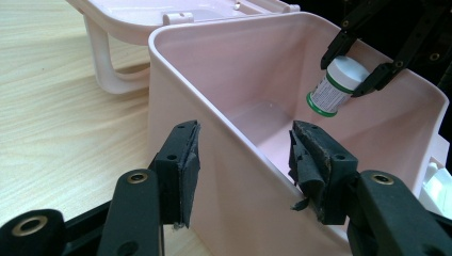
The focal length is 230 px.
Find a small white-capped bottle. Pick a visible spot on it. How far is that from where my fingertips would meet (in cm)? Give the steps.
Where the fingertips would meet: pixel (247, 141), depth ≈ 11.2 cm
Small white-capped bottle: pixel (348, 73), depth ≈ 22.0 cm
Forward = object depth − fingertip depth = 22.0 − 11.2 = 10.8 cm
Right of the fingertips ≈ 10.7 cm
Down from the fingertips ≈ -5.9 cm
Distance = √(forward² + right² + down²) = √(10.8² + 10.7² + (-5.9)²) = 16.3 cm
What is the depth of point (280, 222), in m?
0.091
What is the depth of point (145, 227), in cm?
5.0
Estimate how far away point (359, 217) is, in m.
0.066
